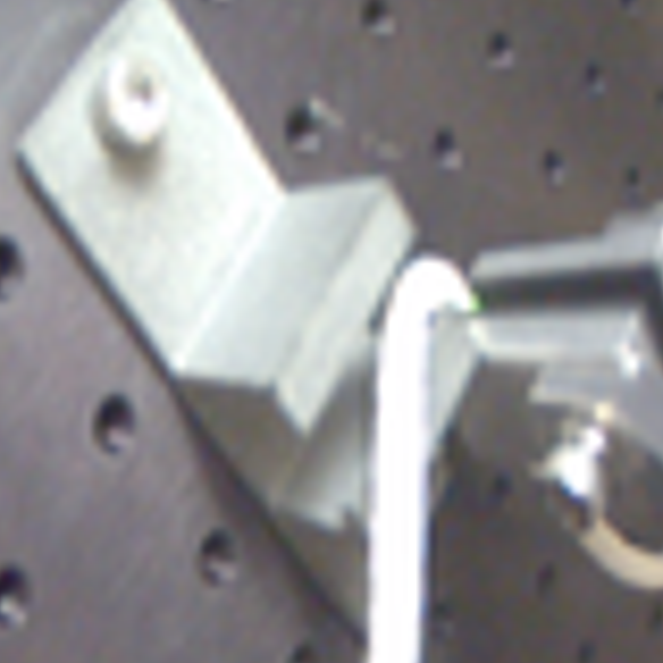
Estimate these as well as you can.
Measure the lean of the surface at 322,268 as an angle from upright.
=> Approximately 1°.
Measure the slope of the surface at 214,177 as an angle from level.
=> Approximately 0°.
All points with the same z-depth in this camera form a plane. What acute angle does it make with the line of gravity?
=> Approximately 51°.
